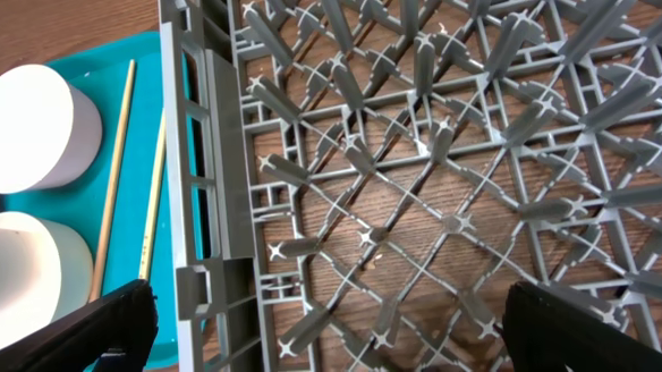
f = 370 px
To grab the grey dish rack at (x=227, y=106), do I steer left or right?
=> left
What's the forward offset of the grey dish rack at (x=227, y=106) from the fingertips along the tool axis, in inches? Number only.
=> 8.4
